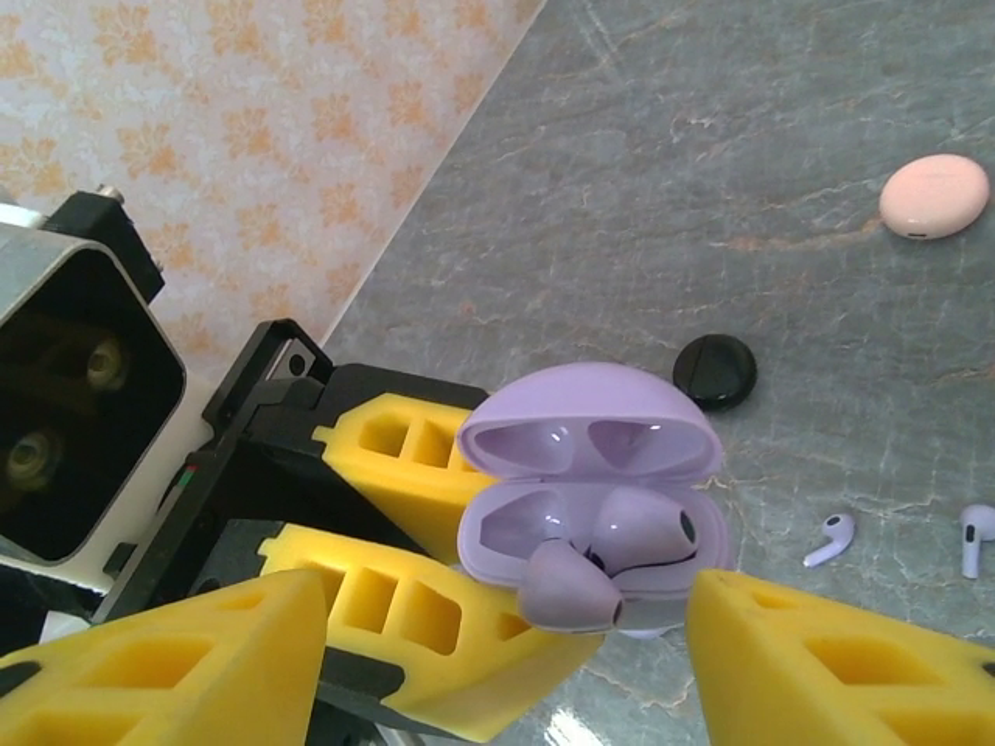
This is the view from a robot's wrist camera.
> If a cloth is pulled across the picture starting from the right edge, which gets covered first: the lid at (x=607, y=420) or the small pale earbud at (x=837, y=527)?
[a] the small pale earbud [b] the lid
a
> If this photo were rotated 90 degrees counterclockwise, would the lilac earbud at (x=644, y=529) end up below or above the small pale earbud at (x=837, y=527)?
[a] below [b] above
a
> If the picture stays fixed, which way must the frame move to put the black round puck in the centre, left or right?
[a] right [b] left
a
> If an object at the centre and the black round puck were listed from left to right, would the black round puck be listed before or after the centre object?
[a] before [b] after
b
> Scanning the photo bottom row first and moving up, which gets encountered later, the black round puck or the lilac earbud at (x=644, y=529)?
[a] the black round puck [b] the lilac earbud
a
